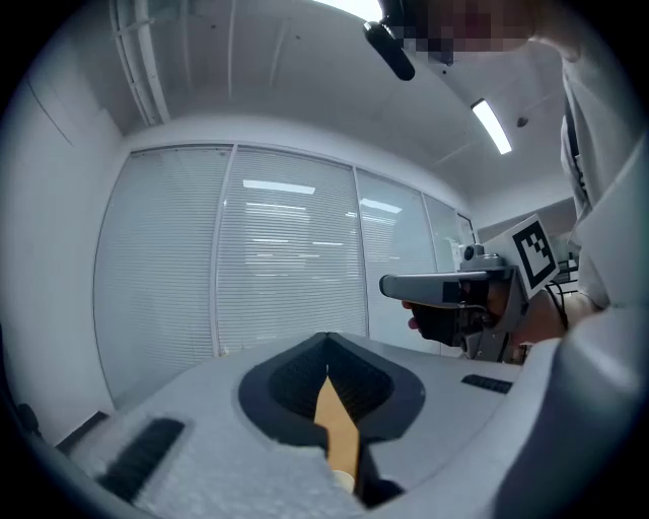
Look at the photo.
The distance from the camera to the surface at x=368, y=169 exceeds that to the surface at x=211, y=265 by 1.8 feet.
